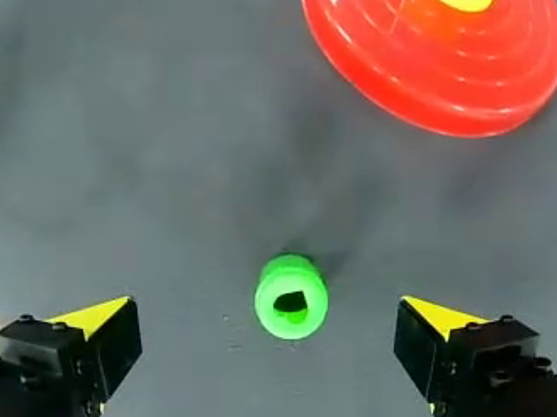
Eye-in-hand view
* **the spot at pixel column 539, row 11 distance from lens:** 0.15 m
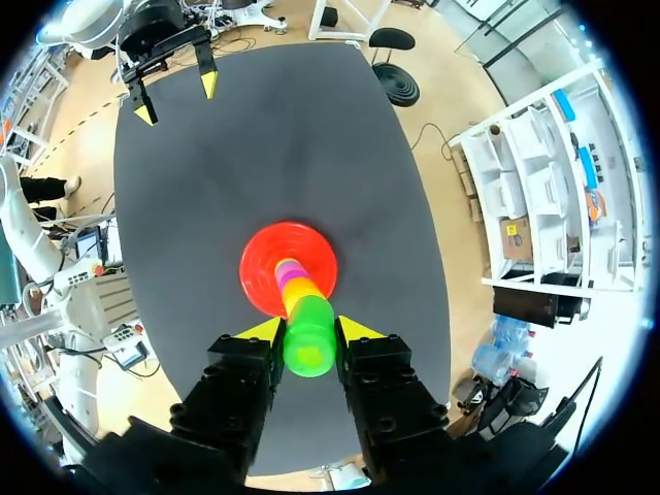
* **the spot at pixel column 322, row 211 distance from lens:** 0.40 m
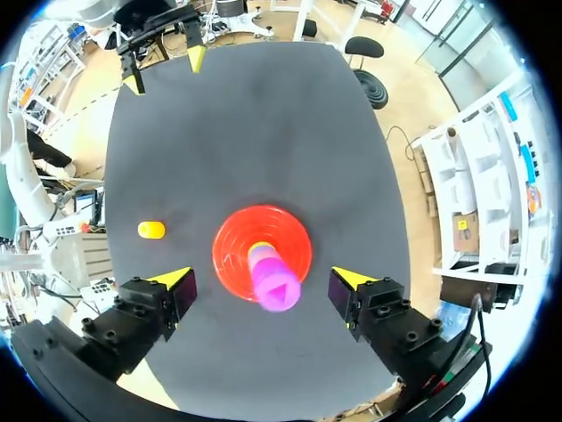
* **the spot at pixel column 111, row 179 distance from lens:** 0.30 m
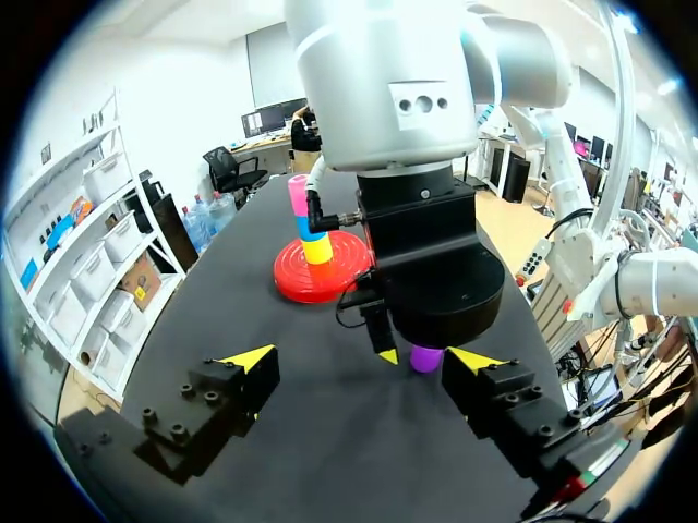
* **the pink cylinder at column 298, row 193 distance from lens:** 0.30 m
